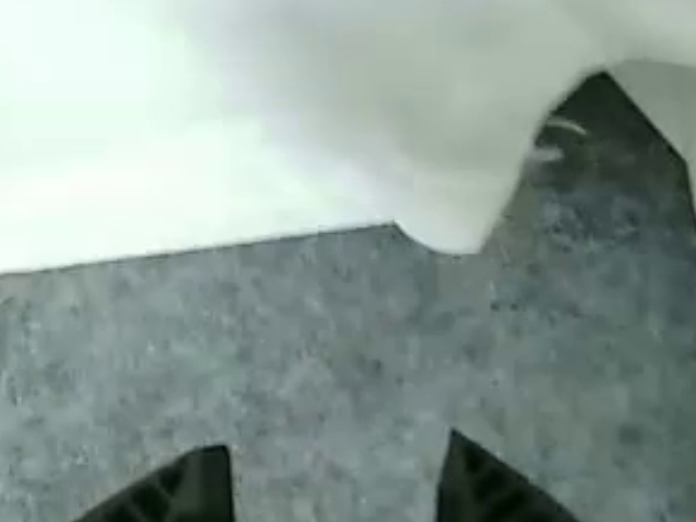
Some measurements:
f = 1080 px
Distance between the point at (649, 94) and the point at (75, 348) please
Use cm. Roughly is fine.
Around 11 centimeters.
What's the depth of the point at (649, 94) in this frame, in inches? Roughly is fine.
Maybe 7 inches.
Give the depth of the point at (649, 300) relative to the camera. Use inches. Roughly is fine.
Its depth is about 7 inches.
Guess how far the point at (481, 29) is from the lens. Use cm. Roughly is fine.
About 18 centimeters from the camera.
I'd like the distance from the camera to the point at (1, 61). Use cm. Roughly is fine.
Looks like 18 centimeters.
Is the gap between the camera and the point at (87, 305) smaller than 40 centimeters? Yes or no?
Yes.
